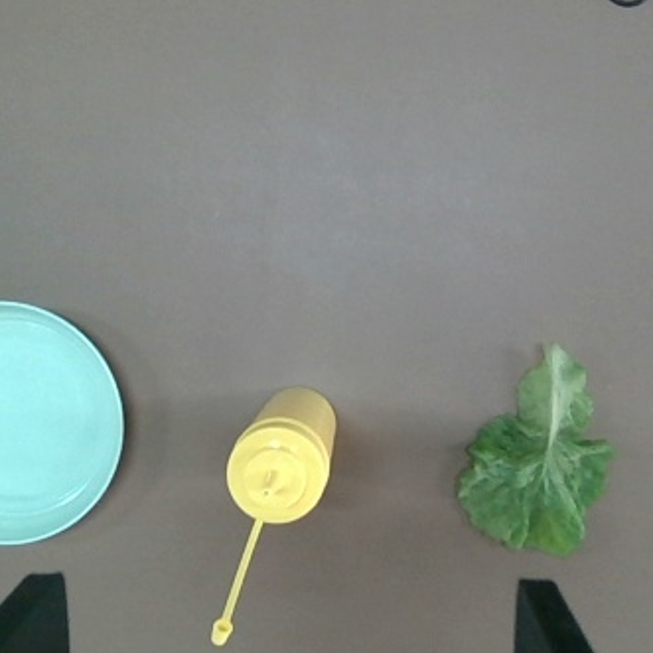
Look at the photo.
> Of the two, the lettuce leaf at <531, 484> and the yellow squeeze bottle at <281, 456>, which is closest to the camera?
the yellow squeeze bottle
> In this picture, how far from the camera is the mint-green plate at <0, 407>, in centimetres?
63.2cm
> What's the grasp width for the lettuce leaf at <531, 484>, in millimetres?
106mm
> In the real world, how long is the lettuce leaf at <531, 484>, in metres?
0.156m
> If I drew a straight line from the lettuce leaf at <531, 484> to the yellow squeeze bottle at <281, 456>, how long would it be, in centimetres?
24.6cm
